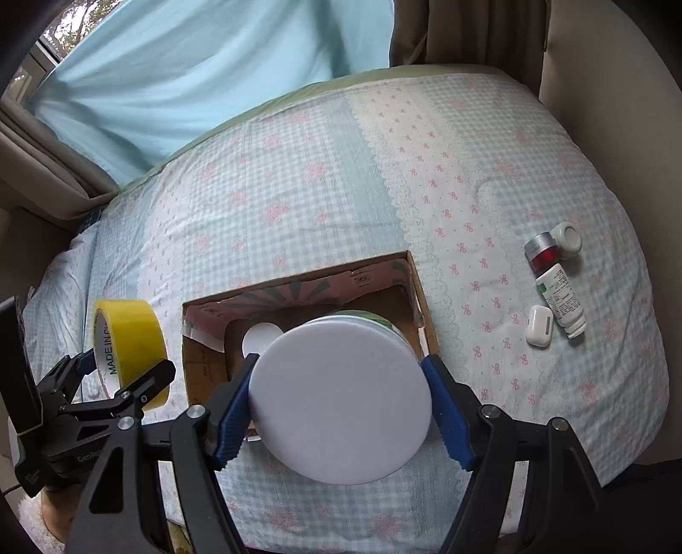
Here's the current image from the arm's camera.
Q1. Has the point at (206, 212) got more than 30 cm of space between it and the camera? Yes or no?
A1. yes

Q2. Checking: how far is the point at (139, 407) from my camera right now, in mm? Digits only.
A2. 110

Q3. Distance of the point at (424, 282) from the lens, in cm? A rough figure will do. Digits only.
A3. 36

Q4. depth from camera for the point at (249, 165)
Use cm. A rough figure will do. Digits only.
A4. 49

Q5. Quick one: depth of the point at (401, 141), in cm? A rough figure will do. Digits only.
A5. 42

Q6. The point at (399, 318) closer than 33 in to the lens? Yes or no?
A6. yes

